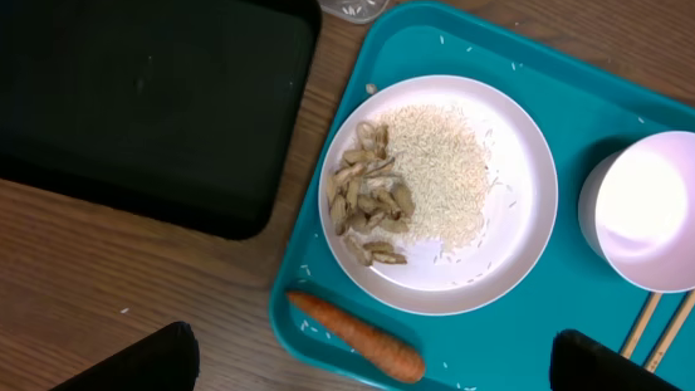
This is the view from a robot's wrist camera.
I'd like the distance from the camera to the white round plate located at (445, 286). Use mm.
340 mm
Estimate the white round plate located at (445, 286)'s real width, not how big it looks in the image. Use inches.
7.4 in
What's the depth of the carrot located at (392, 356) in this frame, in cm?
32.0 cm
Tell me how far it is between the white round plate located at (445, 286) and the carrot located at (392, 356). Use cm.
7.1 cm
